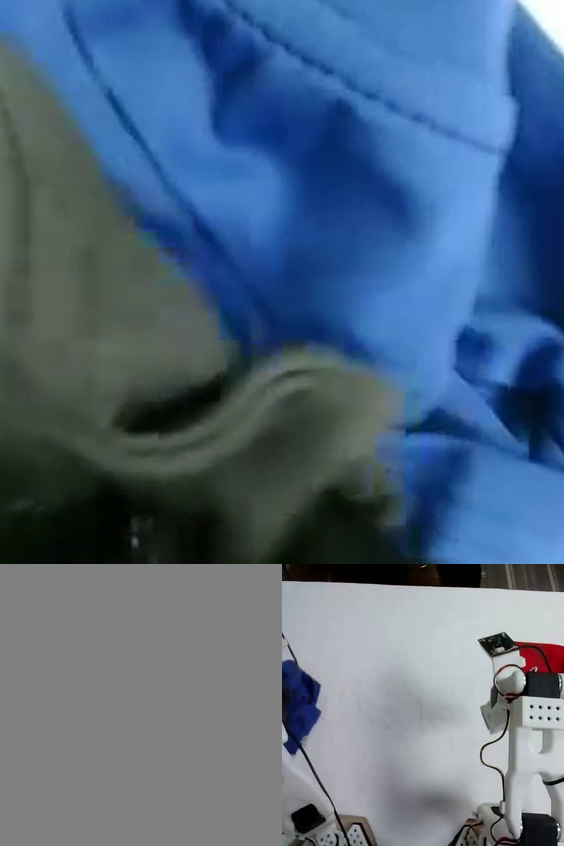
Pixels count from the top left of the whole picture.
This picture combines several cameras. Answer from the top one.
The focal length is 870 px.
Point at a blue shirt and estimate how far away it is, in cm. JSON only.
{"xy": [414, 198], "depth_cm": 12.4}
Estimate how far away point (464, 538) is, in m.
0.151
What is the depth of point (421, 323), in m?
0.132
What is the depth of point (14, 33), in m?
0.124
